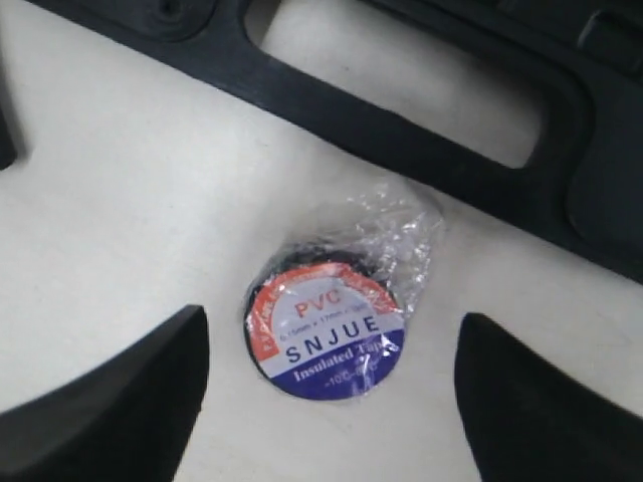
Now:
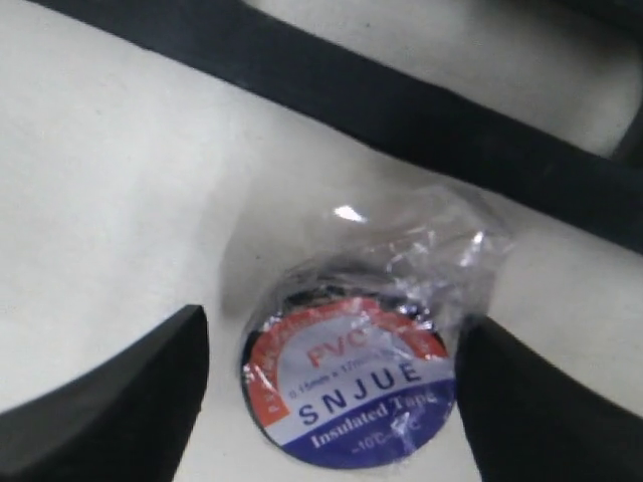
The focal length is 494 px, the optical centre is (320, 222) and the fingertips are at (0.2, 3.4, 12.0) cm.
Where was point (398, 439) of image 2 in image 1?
[360, 377]
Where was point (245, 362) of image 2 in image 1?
[249, 310]
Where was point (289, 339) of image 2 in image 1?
[283, 293]
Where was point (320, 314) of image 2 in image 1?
[308, 274]
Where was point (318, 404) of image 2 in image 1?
[301, 346]
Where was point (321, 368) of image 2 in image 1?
[305, 319]
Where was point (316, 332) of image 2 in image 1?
[304, 289]
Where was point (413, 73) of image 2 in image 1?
[375, 102]
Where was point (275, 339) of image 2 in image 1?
[273, 293]
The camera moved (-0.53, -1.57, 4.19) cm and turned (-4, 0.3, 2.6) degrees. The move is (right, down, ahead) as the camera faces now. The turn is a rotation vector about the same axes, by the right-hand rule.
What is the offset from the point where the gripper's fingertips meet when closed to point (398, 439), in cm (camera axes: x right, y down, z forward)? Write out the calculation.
Match in image 1: (360, 377)
Lens distortion: small
Without the rotation = (360, 377) rotated by (4, -0.3, -2.6) degrees = (363, 338)
Shift in y = 338 − 439 = -101 px
Pixels from centre = 338 − 222 = 116 px
Depth = (focal length × move down − pixels from centre × move ahead) / shift = (494 × (-1.57) − 116 × 4.19) / (-101) = (-775.58 − 486.04) / (-101) = -1261.62 / (-101) = 12.5 cm
Right of the camera = (x − centre x) × depth / focal length = (398 − 320) × 12.5 / 494 = 2.0 cm
Down from the camera = (y − centre y) × depth / focal length = (439 − 222) × 12.5 / 494 = 5.5 cm
From the fingertips = (right, down, depth) − fingertips = (2.0, 5.5, 12.5) − (0.2, 3.4, 12.0) = (1.8, 2.1, 0.5) cm
Between the fingers? no
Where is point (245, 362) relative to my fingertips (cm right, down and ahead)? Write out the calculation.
Match in image 1: (249, 310)
Lens distortion: small
Without the rotation = (249, 310) rotated by (4, -0.3, -2.6) degrees = (250, 278)
Shift in y = 278 − 362 = -84 px
Pixels from centre = 278 − 222 = 56 px
Depth = (focal length × move down − pixels from centre × move ahead) / shift = (494 × (-1.57) − 56 × 4.19) / (-84) = (-775.58 − 234.64) / (-84) = -1010.22 / (-84) = 12.0 cm
Right of the camera = (x − centre x) × depth / focal length = (245 − 320) × 12.0 / 494 = -1.8 cm
Down from the camera = (y − centre y) × depth / focal length = (362 − 222) × 12.0 / 494 = 3.4 cm
From the fingertips = (right, down, depth) − fingertips = (-1.8, 3.4, 12.0) − (0.2, 3.4, 12.0) = (-2.0, 0.0, 0.0) cm
Between the fingers? yes
